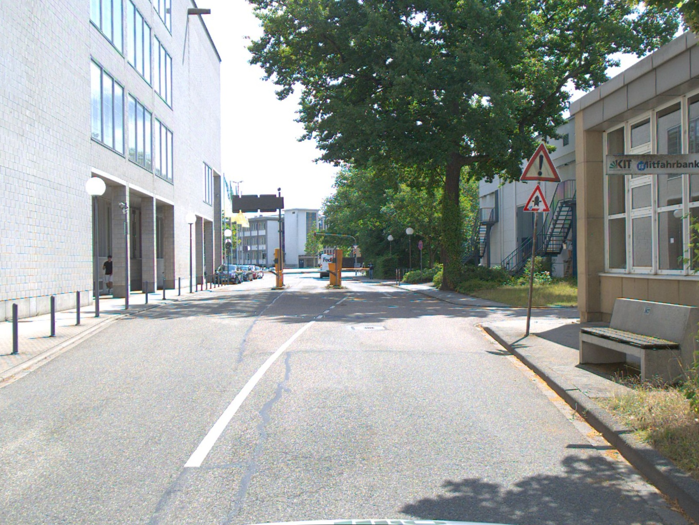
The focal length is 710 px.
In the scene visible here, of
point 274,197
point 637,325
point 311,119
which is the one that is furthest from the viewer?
point 274,197

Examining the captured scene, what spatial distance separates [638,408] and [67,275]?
69.1 ft

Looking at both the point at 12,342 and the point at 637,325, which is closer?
the point at 637,325

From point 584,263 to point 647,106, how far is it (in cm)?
385

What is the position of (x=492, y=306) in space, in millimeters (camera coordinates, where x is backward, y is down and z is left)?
(-24167, 1440, -4891)

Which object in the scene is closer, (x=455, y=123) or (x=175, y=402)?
(x=175, y=402)

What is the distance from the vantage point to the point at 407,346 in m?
12.8

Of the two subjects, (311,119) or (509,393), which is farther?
(311,119)

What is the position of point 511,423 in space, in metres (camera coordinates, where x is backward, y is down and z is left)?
(-6.79, 1.48, -1.56)

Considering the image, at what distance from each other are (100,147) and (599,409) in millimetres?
24688

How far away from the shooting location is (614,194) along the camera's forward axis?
15.9 meters

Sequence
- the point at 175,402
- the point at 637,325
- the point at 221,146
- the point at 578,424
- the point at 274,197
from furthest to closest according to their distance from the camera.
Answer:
the point at 221,146
the point at 274,197
the point at 637,325
the point at 175,402
the point at 578,424

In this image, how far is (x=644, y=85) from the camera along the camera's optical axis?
43.5 feet

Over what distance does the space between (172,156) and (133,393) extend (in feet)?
116

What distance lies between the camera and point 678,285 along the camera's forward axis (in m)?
12.9

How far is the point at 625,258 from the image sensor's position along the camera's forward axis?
15.8 metres

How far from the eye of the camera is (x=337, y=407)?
24.5 feet

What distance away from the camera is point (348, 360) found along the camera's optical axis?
10.9 metres

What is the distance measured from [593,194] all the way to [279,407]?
11.3 meters

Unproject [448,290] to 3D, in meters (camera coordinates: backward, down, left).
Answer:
(-33.83, 1.29, -4.75)

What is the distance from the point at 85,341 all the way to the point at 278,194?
29434 millimetres

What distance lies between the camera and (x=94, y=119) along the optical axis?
28.1 metres

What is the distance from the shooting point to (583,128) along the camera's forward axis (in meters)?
16.4
